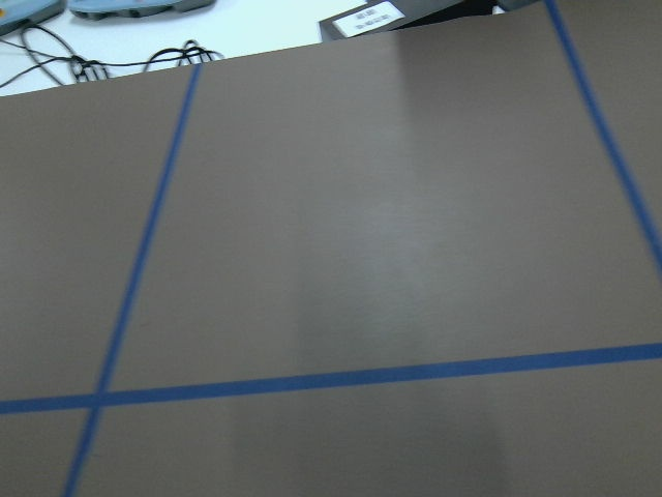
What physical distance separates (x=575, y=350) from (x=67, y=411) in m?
0.350

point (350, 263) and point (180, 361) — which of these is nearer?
point (180, 361)

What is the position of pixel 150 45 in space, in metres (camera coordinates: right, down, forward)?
(-0.316, -0.352, 0.832)

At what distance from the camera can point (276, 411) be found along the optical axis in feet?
1.037

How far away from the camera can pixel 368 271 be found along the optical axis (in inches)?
14.40

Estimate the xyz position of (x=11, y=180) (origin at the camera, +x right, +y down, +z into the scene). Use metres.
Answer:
(-0.321, -0.066, 0.477)

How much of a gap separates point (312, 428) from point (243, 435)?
4.6cm

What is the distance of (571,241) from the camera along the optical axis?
1.173 ft

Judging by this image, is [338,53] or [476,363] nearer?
[476,363]

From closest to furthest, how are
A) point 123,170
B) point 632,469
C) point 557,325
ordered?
point 632,469
point 557,325
point 123,170

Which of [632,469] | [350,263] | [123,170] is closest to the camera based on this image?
[632,469]

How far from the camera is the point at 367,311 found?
1.141 feet

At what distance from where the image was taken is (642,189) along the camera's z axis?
37.5 centimetres

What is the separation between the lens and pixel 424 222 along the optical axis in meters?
0.385

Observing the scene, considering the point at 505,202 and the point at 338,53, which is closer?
the point at 505,202

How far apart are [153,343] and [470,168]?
0.292m

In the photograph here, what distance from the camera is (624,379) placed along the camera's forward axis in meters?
0.299

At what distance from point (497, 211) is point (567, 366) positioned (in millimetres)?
129

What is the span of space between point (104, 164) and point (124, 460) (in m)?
0.288

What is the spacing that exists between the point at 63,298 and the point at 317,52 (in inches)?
14.10

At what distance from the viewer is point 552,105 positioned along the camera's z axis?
438 millimetres

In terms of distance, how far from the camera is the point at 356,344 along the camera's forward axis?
335mm

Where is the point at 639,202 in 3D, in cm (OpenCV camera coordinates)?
(23.9, -3.4, 36.9)
